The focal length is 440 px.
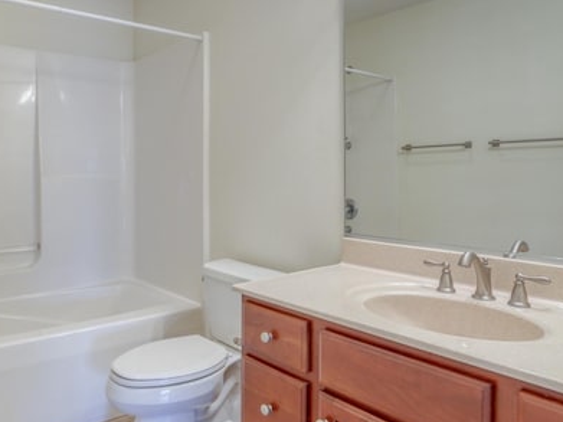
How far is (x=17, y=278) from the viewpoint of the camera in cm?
245

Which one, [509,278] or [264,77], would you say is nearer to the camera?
[509,278]

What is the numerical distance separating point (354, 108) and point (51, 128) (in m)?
1.91

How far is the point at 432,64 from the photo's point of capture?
153cm

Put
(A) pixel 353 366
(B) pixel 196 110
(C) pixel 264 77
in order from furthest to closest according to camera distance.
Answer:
1. (B) pixel 196 110
2. (C) pixel 264 77
3. (A) pixel 353 366

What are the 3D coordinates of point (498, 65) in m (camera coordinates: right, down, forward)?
(0.63, -0.43, 1.39)

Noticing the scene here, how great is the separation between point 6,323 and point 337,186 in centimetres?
202

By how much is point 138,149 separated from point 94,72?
1.90ft

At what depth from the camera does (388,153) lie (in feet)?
5.46

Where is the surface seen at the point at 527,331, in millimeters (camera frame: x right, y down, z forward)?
(569, 282, 1158)

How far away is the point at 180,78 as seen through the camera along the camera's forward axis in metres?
2.44

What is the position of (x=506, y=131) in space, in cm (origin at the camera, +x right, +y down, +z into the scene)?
(64, -24, 139)

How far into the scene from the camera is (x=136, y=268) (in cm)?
290

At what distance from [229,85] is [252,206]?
0.63 metres

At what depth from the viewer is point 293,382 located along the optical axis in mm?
1203

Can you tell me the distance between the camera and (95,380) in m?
1.97

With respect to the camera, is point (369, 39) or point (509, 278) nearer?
point (509, 278)

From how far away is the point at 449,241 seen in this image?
151 centimetres

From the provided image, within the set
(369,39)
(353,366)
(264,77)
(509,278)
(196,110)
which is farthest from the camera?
(196,110)

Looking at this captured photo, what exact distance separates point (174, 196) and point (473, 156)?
1.63 m

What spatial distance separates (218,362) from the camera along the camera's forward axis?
5.61 feet

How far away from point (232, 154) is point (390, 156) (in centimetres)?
83

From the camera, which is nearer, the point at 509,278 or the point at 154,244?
the point at 509,278
